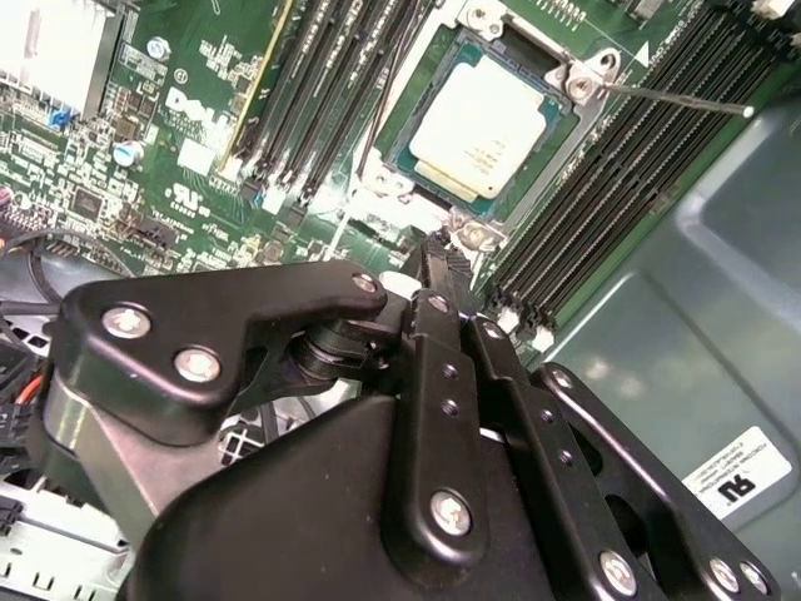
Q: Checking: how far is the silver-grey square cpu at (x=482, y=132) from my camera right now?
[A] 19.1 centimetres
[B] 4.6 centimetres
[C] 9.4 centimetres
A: [A] 19.1 centimetres
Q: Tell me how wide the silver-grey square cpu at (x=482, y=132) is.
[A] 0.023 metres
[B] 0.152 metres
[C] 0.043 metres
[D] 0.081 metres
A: [C] 0.043 metres
